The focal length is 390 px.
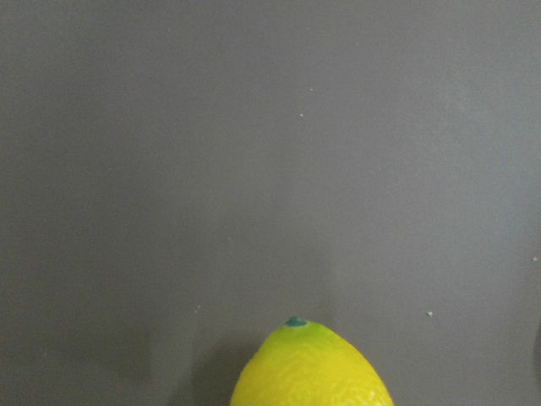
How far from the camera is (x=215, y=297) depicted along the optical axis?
0.184 metres

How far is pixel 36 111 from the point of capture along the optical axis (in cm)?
18.0

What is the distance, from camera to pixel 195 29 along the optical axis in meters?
0.199

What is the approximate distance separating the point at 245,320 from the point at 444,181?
0.128m

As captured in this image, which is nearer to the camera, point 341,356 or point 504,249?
point 341,356

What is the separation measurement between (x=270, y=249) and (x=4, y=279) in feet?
0.387

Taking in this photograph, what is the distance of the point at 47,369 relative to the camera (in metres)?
0.168

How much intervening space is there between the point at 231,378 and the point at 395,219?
0.112 metres

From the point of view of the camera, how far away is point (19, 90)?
0.180 meters

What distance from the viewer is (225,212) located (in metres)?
0.189

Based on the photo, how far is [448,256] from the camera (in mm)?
207

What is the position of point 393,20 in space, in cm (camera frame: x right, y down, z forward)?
(6.8, -10.3, 21.9)

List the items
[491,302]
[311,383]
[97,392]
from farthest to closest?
[491,302], [97,392], [311,383]

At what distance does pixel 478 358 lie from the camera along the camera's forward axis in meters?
0.203

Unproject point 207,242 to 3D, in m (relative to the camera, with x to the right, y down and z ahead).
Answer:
(-0.030, 0.018, 0.186)

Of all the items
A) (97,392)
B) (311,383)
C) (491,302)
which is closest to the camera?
(311,383)

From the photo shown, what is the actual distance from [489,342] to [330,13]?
0.194 meters

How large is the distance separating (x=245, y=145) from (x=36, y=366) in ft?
0.442

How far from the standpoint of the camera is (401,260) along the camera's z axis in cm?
20.2

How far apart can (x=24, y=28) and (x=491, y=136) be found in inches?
9.74

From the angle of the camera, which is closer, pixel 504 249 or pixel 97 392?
pixel 97 392

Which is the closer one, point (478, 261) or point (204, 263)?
point (204, 263)

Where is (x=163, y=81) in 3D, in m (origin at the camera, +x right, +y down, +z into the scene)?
(-0.052, -0.060, 0.192)
